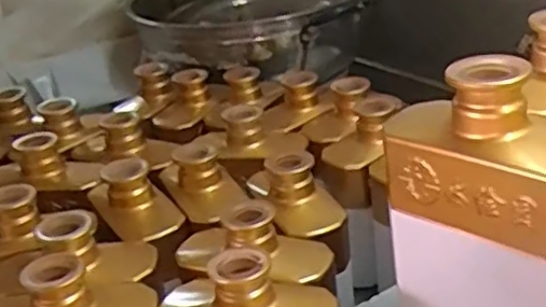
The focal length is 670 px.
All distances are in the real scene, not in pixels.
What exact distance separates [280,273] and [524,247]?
0.174 m

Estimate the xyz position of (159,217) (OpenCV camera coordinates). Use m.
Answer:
(-0.092, 0.052, 0.549)

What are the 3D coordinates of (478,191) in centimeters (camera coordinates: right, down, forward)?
(9.5, 1.7, 30.4)

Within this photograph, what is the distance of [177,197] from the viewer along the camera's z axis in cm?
54.4

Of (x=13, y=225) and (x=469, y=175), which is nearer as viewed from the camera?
(x=469, y=175)

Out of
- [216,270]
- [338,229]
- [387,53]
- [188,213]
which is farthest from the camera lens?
[387,53]

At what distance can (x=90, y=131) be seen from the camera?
66.8 centimetres

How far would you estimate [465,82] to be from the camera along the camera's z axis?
0.303m

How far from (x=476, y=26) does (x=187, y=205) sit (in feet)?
1.816

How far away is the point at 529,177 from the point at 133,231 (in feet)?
1.095

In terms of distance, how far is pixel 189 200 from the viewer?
539 mm

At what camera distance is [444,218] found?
330 mm

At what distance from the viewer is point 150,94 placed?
71.4 cm

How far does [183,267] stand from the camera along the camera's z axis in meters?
0.462

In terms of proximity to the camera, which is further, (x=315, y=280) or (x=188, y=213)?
(x=188, y=213)

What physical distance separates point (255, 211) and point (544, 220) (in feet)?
0.708

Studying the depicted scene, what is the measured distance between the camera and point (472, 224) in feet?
1.039

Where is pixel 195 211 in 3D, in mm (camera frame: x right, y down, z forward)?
(-61, 47, 542)

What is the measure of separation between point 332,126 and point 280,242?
224 mm

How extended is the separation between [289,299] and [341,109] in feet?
0.895

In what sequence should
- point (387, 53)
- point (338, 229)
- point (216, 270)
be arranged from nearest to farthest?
point (216, 270)
point (338, 229)
point (387, 53)

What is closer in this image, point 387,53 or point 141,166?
point 141,166

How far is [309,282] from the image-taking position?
0.428 m
